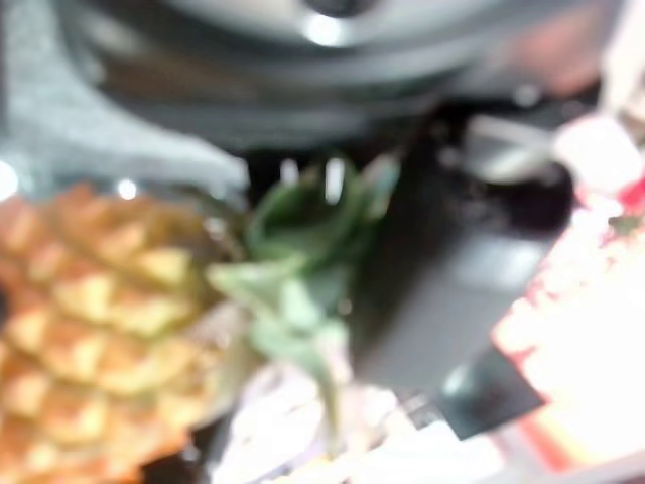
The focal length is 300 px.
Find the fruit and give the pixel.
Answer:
(90,313)

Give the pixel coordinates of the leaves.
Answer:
[293,272]

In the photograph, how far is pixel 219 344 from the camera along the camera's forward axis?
0.10m

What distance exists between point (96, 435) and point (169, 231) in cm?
6.6

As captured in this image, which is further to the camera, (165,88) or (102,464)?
(102,464)

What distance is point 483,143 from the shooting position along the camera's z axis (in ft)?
0.17

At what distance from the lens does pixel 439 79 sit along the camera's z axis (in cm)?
4.8

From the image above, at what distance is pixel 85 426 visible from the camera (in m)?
0.09

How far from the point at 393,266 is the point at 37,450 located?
11.5cm

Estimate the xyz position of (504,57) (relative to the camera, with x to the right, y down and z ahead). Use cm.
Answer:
(2.4, -2.8, 4.4)

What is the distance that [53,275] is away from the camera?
0.09 m

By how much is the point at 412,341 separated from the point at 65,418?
10.2 centimetres

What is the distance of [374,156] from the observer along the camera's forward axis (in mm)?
77

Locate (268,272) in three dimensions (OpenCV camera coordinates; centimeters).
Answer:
(-2.1, 0.6, 9.2)

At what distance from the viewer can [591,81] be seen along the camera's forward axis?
0.05 m

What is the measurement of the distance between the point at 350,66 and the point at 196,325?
3.52 inches

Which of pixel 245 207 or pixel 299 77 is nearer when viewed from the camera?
pixel 299 77

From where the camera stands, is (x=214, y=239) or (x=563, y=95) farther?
(x=214, y=239)

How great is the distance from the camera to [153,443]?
10.6cm
